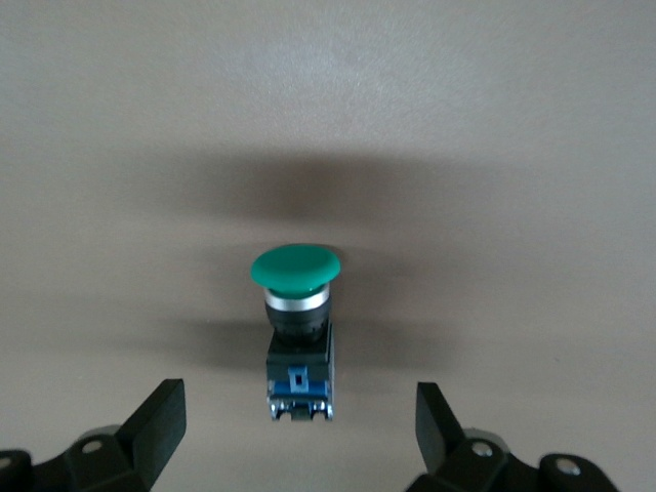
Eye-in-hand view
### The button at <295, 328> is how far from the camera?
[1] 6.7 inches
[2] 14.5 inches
1

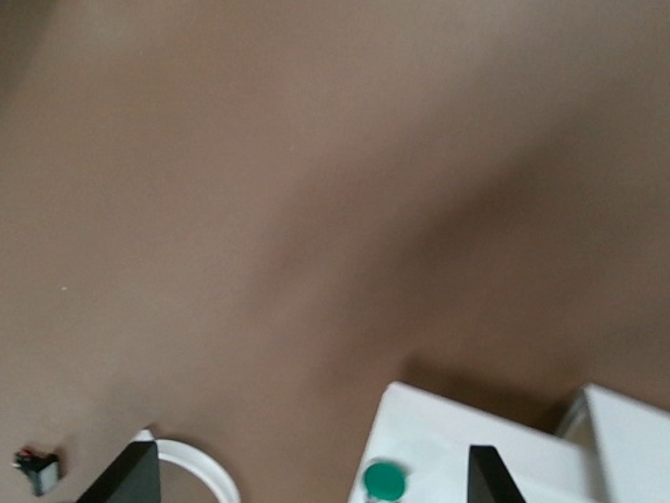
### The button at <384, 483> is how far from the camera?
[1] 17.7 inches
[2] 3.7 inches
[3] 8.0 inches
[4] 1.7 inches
1

